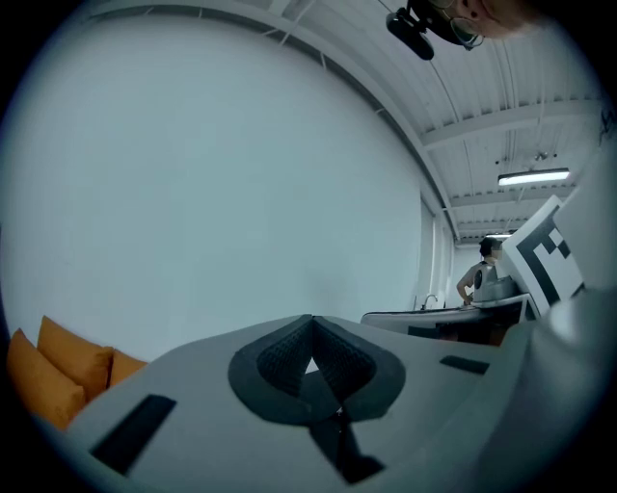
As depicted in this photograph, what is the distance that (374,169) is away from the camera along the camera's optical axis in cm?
90.0

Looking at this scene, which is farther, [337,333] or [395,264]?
[395,264]

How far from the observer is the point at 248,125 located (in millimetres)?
475

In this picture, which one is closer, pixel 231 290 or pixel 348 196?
pixel 231 290

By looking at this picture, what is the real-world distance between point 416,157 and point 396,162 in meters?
0.652

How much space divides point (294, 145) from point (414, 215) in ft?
4.275

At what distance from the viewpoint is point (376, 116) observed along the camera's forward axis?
99.2 centimetres

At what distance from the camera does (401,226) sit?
1.085m

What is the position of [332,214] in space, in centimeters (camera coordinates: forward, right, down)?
(69.5, 10.9, -14.7)

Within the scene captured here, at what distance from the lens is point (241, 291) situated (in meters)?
0.478

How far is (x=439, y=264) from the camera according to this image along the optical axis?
2.287 m

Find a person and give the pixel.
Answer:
(467,283)

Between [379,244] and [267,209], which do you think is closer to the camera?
[267,209]

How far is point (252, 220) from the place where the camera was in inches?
19.80

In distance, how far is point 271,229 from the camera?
1.776 feet

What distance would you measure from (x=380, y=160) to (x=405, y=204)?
468 millimetres

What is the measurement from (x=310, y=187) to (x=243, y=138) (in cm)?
35.2

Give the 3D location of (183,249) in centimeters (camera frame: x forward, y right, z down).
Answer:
(38.0, -40.4, 1.8)
